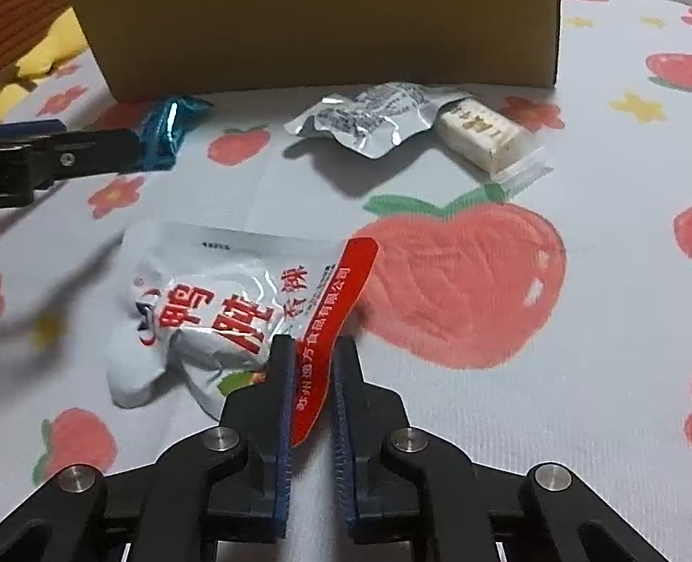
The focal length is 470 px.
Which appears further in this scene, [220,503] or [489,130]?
[489,130]

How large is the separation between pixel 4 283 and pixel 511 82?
28.7 centimetres

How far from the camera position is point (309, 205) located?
7.48 inches

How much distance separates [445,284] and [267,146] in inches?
4.83

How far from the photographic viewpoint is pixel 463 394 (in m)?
0.127

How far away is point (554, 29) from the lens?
19.2 centimetres

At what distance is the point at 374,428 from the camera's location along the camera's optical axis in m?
0.087

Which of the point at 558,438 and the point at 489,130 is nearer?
the point at 558,438

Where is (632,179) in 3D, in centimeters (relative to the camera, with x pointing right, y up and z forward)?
(12.2, 3.9, 16.7)

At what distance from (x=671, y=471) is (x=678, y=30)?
331 mm

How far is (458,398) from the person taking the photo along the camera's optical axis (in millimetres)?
126

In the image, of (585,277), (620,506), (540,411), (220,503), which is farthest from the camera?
(585,277)

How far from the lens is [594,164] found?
0.177 meters

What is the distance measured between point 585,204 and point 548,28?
9.9 cm

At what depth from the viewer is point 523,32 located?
198 mm

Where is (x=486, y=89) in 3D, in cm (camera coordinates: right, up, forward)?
(7.7, 10.0, 22.7)

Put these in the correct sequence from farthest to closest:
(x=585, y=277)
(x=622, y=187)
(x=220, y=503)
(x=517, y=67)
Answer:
(x=517, y=67) > (x=622, y=187) > (x=585, y=277) > (x=220, y=503)

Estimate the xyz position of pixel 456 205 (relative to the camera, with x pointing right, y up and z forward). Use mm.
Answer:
(43, 29, 175)

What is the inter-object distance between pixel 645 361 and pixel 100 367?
18.1 cm

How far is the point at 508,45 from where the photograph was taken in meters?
0.207

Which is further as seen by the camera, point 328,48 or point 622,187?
point 328,48

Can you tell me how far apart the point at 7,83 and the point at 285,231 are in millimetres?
676

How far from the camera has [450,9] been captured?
0.200 meters
